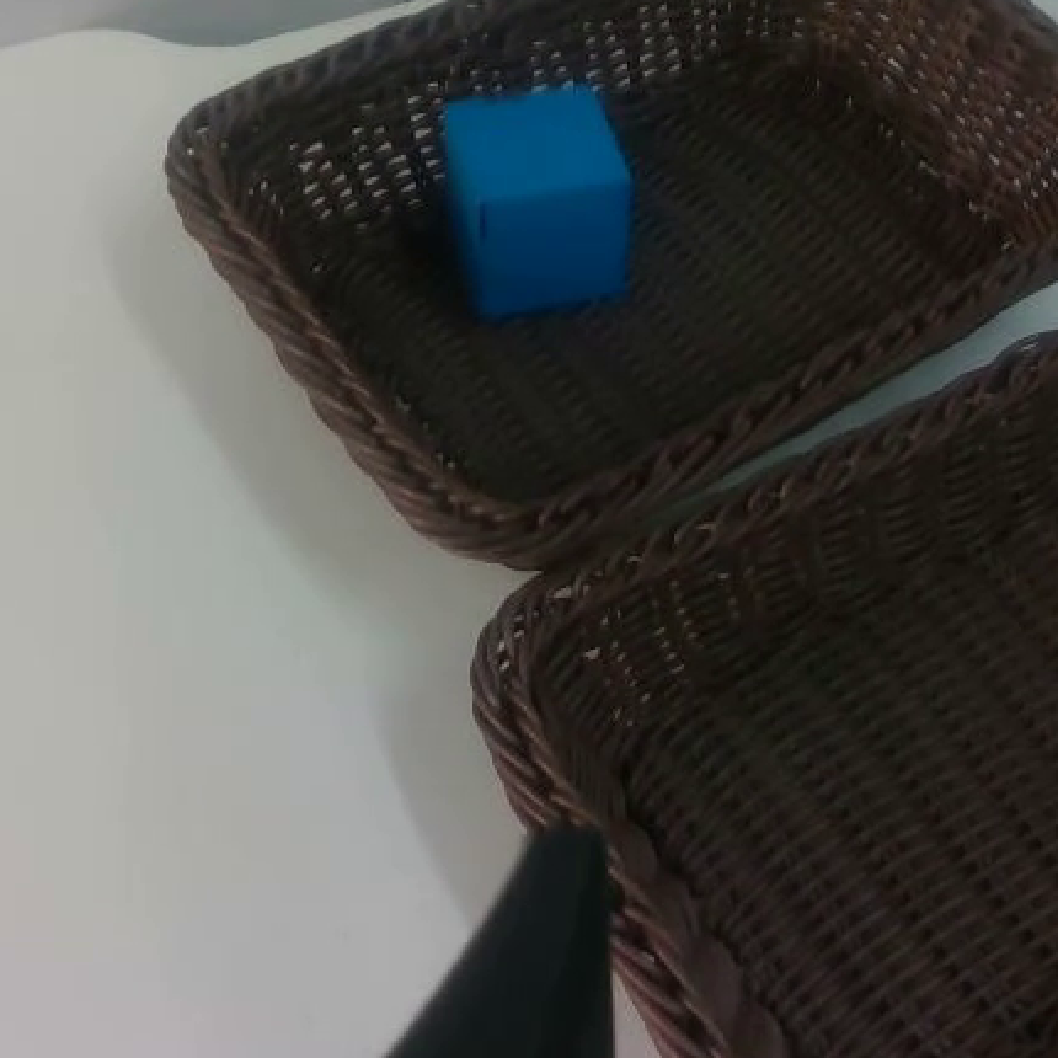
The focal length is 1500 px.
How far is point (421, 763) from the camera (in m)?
0.439
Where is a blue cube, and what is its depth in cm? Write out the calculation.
Location: (537, 168)
Edges: (527, 94), (553, 309)
Span in pixels = sqrt((553 - 527)^2 + (309 - 94)^2) = 217 px
True span ≈ 6.9 cm
Depth = focal length * true span / span in pixels = 1500 * 6.9 / 217 = 47.7 cm
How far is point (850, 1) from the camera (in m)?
0.565
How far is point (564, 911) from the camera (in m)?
0.097
